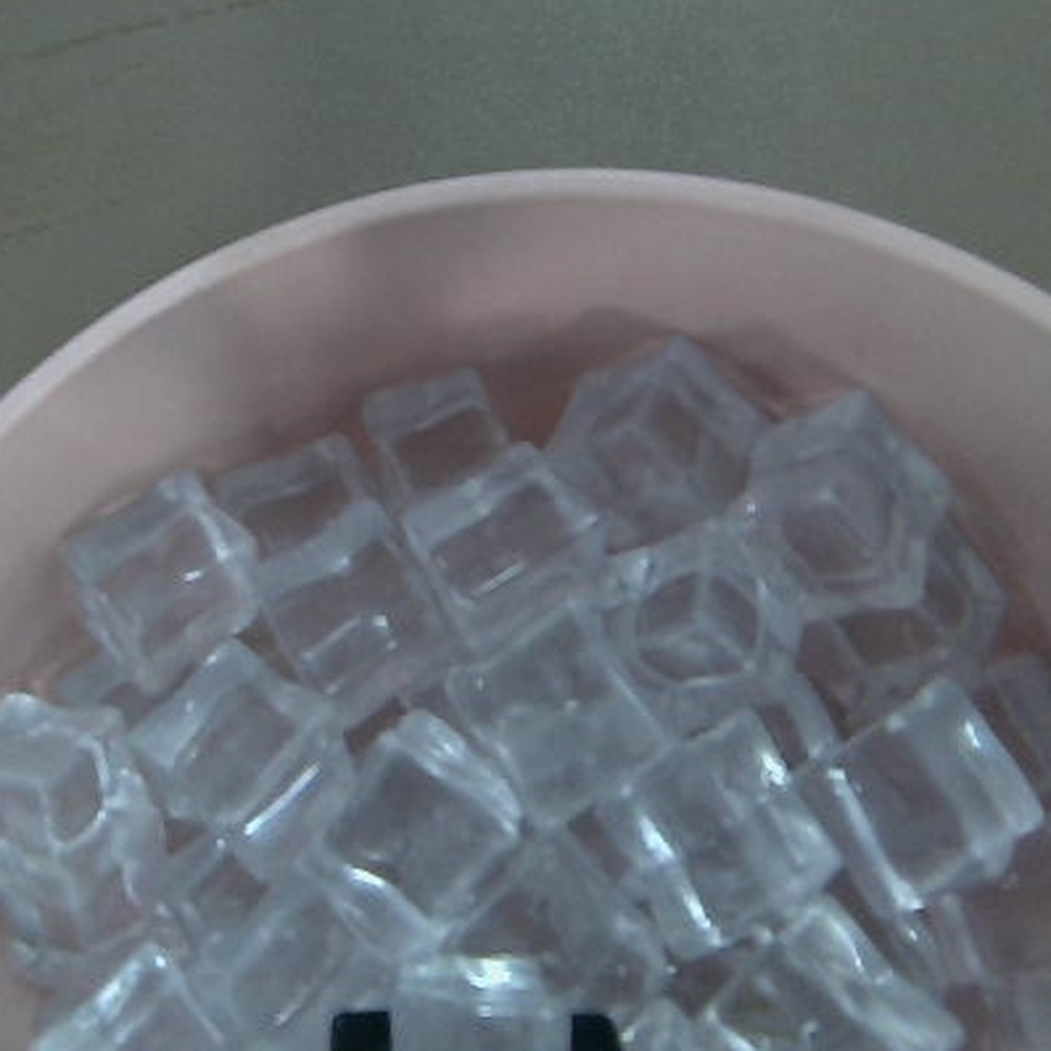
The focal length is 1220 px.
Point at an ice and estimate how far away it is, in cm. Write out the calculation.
Position in the image: (162, 590)
Edge pixels: (90, 633), (235, 522)
Apparent size = sqrt((235 - 90)**2 + (633 - 522)**2) = 183 px
True size ~ 2.7 cm
Distance = focal length * true size / apparent size = 1220 * 2.7 / 183 = 18.0 cm
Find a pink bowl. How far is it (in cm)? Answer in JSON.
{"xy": [532, 275], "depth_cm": 16.8}
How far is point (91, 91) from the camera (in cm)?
26.6
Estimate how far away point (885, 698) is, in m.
0.174
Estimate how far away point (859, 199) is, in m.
0.242
